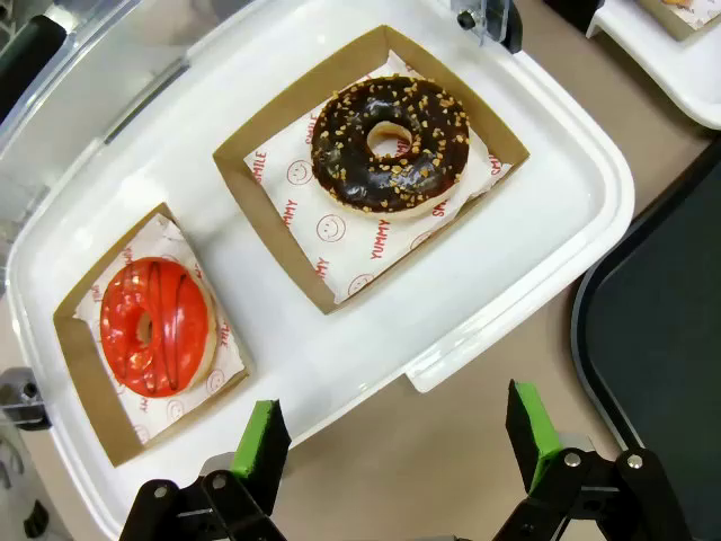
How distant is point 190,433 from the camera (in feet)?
0.833

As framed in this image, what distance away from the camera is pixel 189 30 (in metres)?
0.253

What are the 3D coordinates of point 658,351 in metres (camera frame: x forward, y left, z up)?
(0.204, -0.185, -0.046)

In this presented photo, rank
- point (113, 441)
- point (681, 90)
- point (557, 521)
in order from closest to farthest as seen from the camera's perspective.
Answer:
point (557, 521) < point (681, 90) < point (113, 441)

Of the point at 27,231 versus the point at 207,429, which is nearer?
the point at 207,429

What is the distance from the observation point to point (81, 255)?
0.300 metres

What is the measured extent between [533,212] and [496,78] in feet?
0.299

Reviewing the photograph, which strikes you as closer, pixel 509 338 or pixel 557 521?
pixel 557 521

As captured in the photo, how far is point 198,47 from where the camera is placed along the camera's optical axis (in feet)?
0.894

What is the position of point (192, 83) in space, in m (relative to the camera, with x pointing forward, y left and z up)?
(0.287, 0.137, 0.156)

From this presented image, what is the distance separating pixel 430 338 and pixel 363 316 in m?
0.042

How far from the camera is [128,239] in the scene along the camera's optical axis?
0.833 ft

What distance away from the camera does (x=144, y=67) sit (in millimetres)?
254

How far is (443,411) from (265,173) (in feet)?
0.623

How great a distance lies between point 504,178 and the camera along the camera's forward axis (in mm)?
213

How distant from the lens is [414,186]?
209mm

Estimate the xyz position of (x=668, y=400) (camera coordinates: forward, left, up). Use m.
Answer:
(0.198, -0.195, -0.078)

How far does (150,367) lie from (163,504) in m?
0.170

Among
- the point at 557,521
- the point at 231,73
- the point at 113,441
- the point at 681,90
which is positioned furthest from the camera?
the point at 231,73

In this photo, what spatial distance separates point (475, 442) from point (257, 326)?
153 millimetres

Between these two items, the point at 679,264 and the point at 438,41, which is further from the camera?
the point at 438,41

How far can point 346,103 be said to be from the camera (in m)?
0.223

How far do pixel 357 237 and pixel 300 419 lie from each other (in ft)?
0.384
